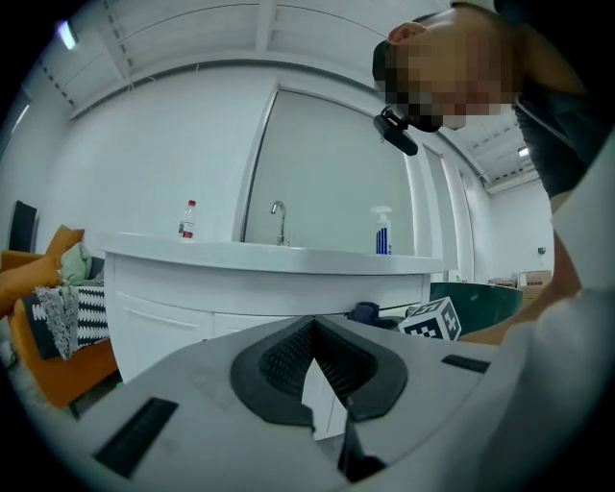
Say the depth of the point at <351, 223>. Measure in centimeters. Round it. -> 110 centimetres
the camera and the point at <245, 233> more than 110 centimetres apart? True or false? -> false
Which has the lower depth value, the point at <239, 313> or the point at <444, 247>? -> the point at <239, 313>
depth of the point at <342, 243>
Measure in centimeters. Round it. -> 107 centimetres
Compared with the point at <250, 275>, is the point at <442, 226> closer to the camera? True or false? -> false
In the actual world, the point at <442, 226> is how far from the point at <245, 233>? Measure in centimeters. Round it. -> 217 centimetres
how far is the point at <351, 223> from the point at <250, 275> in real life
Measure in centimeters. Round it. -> 96 centimetres
